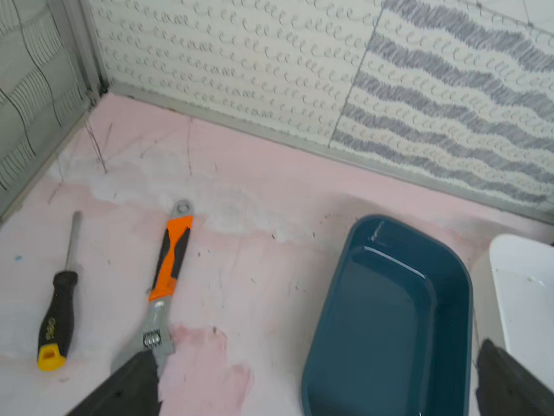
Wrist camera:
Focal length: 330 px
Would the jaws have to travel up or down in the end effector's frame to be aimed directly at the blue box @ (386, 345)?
down

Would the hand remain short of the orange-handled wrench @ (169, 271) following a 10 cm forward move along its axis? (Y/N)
Y.

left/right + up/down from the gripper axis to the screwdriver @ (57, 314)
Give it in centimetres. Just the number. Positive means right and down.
[-25.2, 16.4]

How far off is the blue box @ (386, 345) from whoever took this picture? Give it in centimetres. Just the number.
40.0

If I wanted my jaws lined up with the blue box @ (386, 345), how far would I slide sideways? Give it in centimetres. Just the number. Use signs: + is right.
8.1

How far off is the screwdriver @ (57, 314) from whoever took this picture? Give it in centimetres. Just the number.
32.0

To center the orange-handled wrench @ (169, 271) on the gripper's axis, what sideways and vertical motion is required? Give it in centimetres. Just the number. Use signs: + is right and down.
[-16.9, 16.7]

